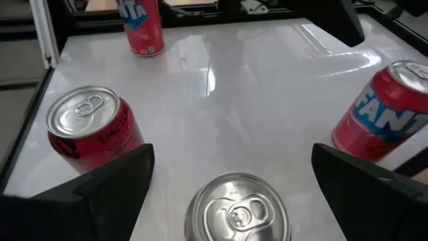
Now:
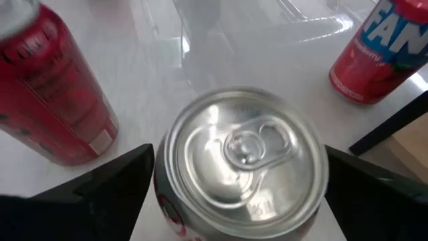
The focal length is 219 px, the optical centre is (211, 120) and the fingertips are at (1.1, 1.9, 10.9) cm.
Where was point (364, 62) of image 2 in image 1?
[357, 131]
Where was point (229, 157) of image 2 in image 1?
[230, 221]
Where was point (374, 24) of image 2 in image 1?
[363, 103]
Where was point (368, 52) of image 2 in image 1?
[359, 124]
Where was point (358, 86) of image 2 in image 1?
[354, 149]
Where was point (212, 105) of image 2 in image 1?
[224, 183]
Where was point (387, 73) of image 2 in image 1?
[378, 142]
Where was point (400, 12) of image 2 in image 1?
[380, 99]
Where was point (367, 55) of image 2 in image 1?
[359, 126]
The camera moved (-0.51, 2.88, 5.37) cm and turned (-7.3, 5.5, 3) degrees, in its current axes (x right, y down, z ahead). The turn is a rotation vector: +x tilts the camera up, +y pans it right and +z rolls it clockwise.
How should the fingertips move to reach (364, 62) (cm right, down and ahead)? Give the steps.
Same point in image 1: (357, 131)
Lens distortion: small
Without the rotation = (357, 131) rotated by (7.3, -5.5, -3) degrees = (328, 96)
Shift in x = 328 - 364 = -36 px
Pixels from centre = 328 - 211 = 117 px
Depth = (focal length * move right - pixels from centre * move ahead) / shift = (219 * (-0.51) - 117 * 5.37) / (-36) = (-111.69 - 628.29) / (-36) = -739.98 / (-36) = 20.6 cm
Right of the camera ~ 14.6 cm
Down from the camera ~ -5.5 cm
From the fingertips = (right, down, depth) - fingertips = (14.6, -5.5, 20.6) - (1.1, 1.9, 10.9) = (13.5, -7.4, 9.7) cm
Between the fingers? no
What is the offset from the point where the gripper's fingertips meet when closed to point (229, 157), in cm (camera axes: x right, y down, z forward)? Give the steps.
Same point in image 1: (230, 221)
Lens distortion: small
Without the rotation = (230, 221) rotated by (7.3, -5.5, -3) degrees = (213, 188)
Shift in y = 188 - 157 = 31 px
Pixels from centre = 188 - 120 = 68 px
Depth = (focal length * move down - pixels from centre * move ahead) / shift = (219 * 2.88 - 68 * 5.37) / 31 = (630.72 - 365.16) / 31 = 265.56 / 31 = 8.6 cm
Right of the camera = (x - centre x) * depth / focal length = (229 - 211) * 8.6 / 219 = 0.7 cm
Down from the camera = (y - centre y) * depth / focal length = (157 - 120) * 8.6 / 219 = 1.5 cm
From the fingertips = (right, down, depth) - fingertips = (0.7, 1.5, 8.6) - (1.1, 1.9, 10.9) = (-0.4, -0.4, -2.3) cm
Between the fingers? maybe
